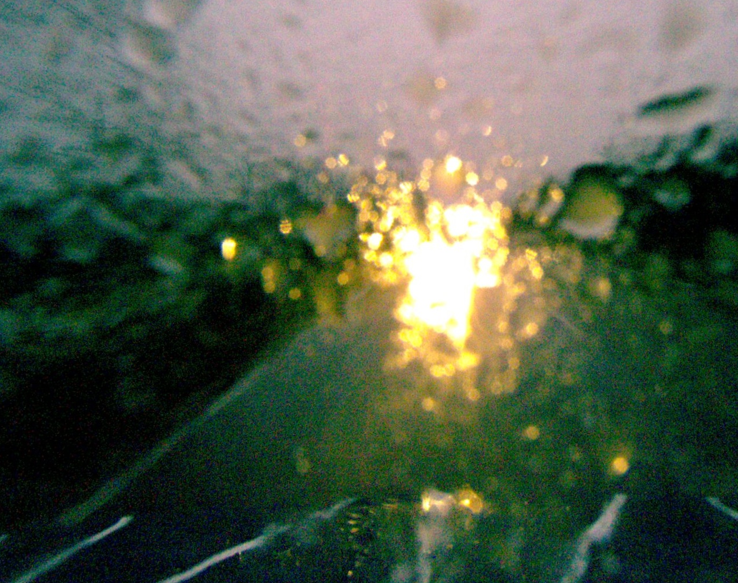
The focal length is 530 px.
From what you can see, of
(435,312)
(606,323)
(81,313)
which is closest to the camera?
(606,323)

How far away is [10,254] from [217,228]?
15.0m

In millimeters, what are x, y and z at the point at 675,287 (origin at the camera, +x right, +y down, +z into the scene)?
(7582, -68, 12169)

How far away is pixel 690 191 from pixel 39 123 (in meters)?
23.8

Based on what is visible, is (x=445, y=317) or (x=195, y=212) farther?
(x=195, y=212)

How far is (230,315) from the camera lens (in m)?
16.8

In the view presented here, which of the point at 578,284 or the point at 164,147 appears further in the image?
the point at 164,147

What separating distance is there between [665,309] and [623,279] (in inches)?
209

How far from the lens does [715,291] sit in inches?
437

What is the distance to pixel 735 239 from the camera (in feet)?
54.2

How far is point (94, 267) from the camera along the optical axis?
1374 inches

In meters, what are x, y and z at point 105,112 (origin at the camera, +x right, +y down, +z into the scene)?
(-6.47, -4.55, 13.92)

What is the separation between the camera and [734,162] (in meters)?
17.7

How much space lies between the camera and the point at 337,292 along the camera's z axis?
45.2 feet

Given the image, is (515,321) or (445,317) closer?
(515,321)

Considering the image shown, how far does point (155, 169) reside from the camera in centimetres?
1433

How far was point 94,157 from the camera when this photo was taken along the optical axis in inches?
576

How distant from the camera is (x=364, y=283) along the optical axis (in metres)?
15.9

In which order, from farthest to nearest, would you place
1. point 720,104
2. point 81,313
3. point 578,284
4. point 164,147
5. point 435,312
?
1. point 81,313
2. point 720,104
3. point 164,147
4. point 578,284
5. point 435,312

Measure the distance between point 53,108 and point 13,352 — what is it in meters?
8.30

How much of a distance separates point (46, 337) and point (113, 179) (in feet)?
28.2

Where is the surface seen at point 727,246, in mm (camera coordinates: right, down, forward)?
(12621, -1516, 16912)

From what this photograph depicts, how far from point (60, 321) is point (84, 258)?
10.7m
